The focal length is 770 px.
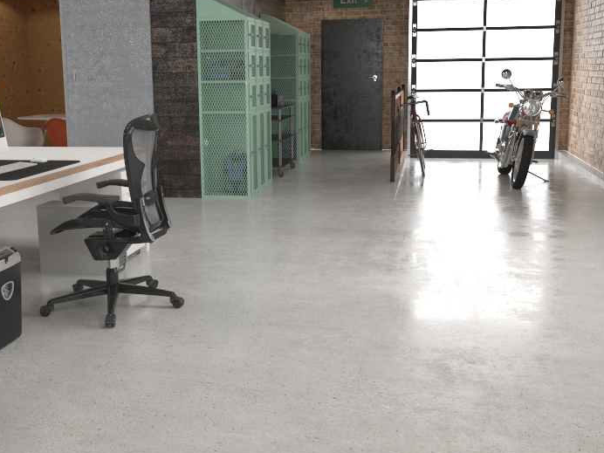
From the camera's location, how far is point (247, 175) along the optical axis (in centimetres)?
793

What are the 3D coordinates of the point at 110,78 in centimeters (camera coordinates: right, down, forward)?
(-199, -153, 793)

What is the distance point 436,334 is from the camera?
153 inches

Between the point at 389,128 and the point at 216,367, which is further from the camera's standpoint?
the point at 389,128

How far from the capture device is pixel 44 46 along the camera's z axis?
1325 centimetres

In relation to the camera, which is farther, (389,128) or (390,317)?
(389,128)

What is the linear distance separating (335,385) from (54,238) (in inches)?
101

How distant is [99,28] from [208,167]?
1.82 meters

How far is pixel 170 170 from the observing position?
805 centimetres

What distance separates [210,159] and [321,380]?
4943 millimetres

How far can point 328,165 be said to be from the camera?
1071 centimetres

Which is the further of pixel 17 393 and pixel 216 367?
pixel 216 367

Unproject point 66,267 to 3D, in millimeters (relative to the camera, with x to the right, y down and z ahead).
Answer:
(-1554, 271, 5057)

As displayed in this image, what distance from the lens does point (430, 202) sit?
7.71m

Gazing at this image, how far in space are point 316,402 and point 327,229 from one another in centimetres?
341

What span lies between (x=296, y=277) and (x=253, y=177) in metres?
3.27

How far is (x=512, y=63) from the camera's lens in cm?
1211

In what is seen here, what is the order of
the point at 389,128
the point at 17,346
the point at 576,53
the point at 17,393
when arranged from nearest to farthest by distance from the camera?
the point at 17,393 < the point at 17,346 < the point at 576,53 < the point at 389,128

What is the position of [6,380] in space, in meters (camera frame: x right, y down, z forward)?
(-1.28, 0.67, 3.31)

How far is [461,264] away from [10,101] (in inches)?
390

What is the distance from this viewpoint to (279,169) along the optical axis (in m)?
9.53

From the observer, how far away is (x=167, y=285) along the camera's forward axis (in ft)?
15.7

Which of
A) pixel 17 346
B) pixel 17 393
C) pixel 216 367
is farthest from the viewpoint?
pixel 17 346
